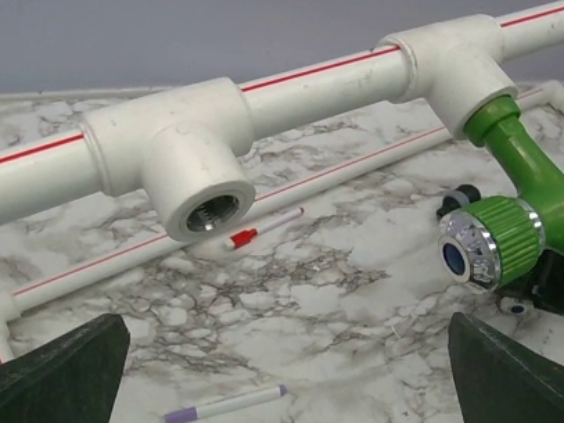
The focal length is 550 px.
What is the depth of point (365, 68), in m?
0.248
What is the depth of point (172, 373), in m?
0.554
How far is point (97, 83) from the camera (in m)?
0.747
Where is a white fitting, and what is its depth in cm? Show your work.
Location: (453, 56)
Edge pixels: (437, 24), (462, 129)
Span in pixels = √((462 - 437)² + (129 - 24)²) = 108 px
Physical span ≈ 5.4 cm
Depth = focal length × physical span / span in pixels = 550 × 5.4 / 108 = 27.5 cm
